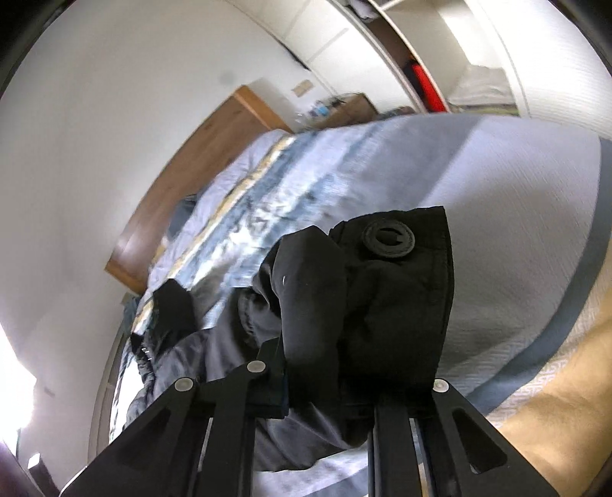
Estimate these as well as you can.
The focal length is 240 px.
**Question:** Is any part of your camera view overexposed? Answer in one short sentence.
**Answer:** Yes, there is a blown-out bright patch at the lower left edge.

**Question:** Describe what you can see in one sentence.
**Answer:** Seen at a tilt, my black gripper is at a dark piece of clothing on a bed with striped and patterned bedding, with an open wardrobe in the background.

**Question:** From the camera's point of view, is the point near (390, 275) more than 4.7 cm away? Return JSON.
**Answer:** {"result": true}

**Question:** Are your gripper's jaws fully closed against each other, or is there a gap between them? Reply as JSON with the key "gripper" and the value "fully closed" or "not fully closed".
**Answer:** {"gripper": "not fully closed"}

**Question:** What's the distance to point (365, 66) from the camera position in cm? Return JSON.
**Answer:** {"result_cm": 102.2}

